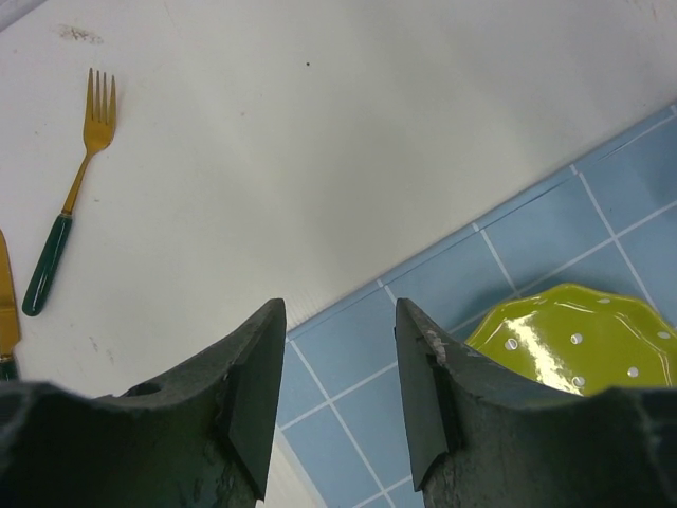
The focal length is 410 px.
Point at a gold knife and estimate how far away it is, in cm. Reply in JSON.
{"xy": [7, 304], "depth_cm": 31.8}
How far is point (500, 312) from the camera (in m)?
0.29
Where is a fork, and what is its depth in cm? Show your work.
Position in the image: (99, 111)
Endpoints: (42, 308), (106, 84)
Size in the image = sqrt((106 - 42)^2 + (308 - 84)^2) = 233 px
Physical size: about 17.9 cm
Distance from the camera = focal length * physical size / size in the image = 410 * 17.9 / 233 = 31.5 cm
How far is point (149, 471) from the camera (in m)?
0.05
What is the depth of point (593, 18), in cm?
29.7
